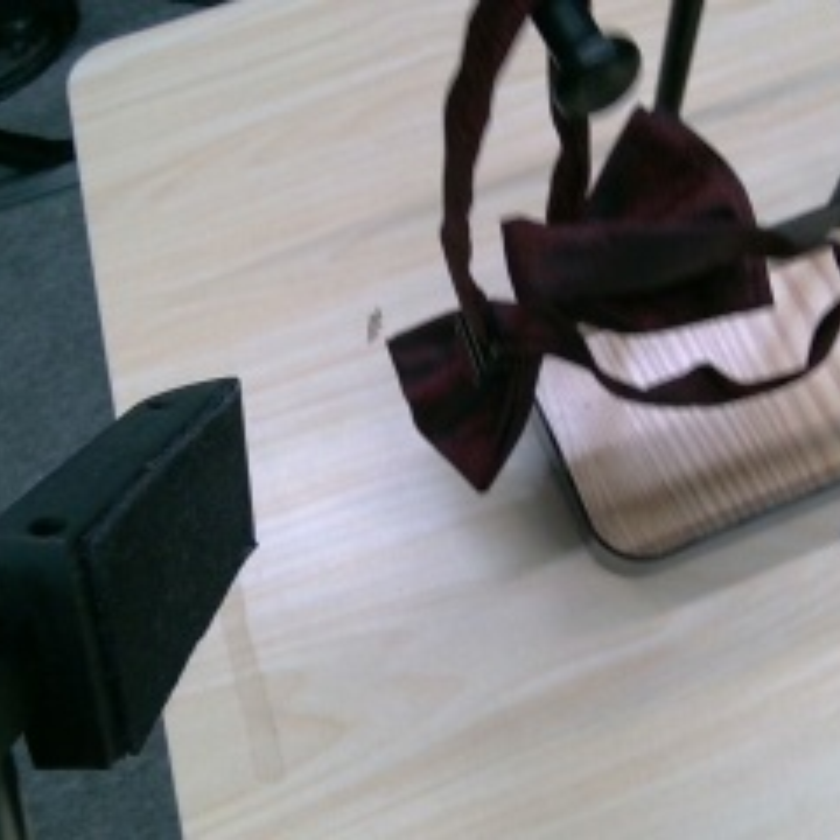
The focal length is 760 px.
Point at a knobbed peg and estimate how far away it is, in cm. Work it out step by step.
Pixel: (596, 57)
Endpoints: (555, 60), (626, 40)
Apparent size = sqrt((626 - 555)**2 + (60 - 40)**2) = 74 px
Real size ~ 1.0 cm
Distance = focal length * real size / apparent size = 760 * 1.0 / 74 = 10.3 cm
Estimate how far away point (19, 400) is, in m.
1.073
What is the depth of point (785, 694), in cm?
24.6
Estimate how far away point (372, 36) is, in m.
0.382
